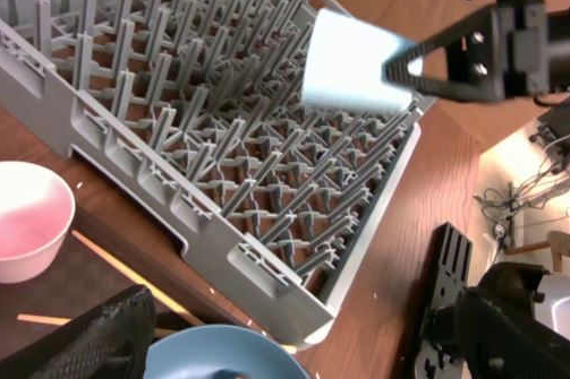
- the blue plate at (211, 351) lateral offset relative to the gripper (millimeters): 86 left
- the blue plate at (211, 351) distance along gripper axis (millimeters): 151
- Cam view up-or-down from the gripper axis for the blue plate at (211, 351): down
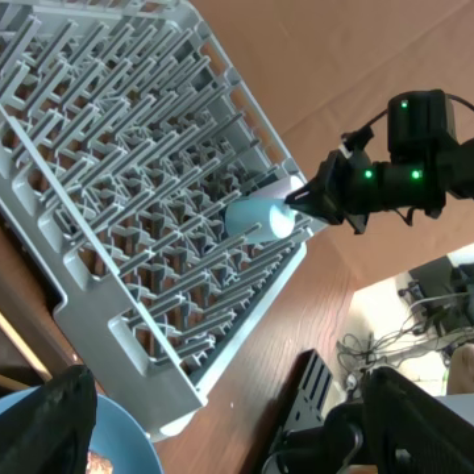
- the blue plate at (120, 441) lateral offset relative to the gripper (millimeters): 98 left
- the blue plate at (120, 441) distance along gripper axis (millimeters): 182
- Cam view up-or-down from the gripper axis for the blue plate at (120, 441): down
